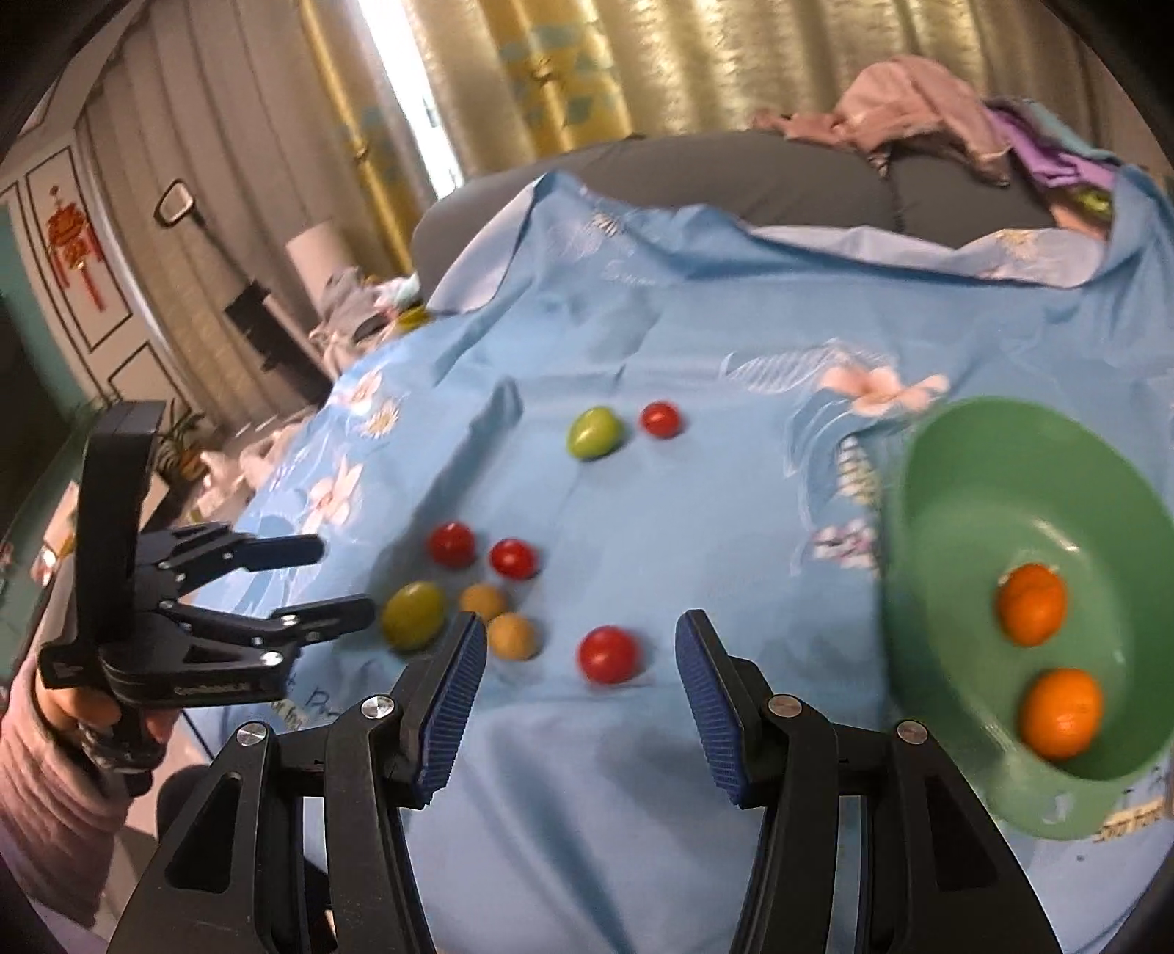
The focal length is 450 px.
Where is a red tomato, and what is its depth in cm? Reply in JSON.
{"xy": [609, 654], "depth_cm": 19.9}
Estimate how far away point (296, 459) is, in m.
0.462
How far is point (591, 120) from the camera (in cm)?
74.1
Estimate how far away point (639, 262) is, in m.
0.545
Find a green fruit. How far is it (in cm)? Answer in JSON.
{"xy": [596, 432], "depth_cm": 31.6}
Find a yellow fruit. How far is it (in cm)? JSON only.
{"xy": [511, 634], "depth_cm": 22.3}
